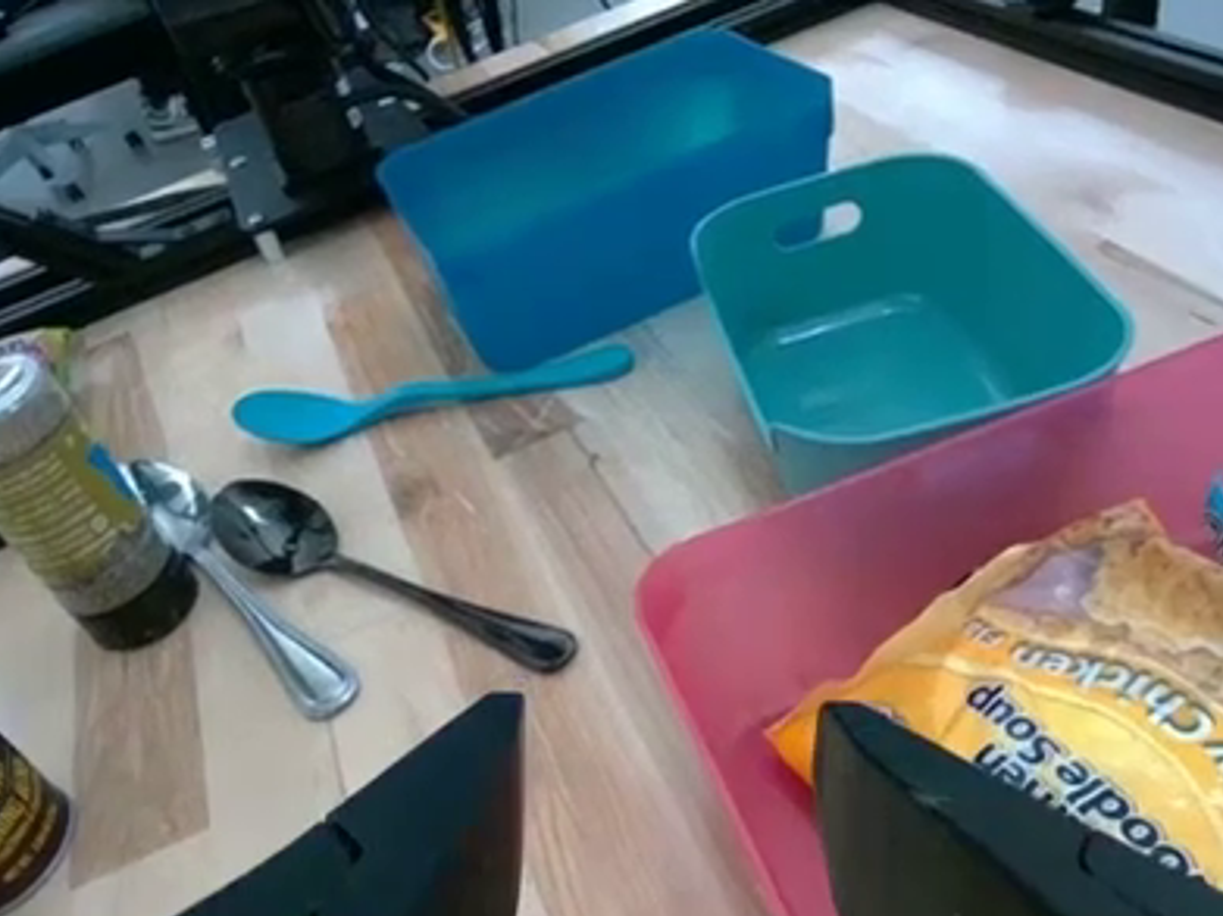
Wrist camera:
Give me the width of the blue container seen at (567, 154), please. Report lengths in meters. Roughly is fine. Best guess: 0.18 m.
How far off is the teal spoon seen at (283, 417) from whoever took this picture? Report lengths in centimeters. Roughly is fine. I'd say 45 cm.
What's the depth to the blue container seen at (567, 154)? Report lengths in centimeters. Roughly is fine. Roughly 52 cm.
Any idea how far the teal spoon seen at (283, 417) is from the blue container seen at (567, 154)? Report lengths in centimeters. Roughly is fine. Somewhere around 20 cm.
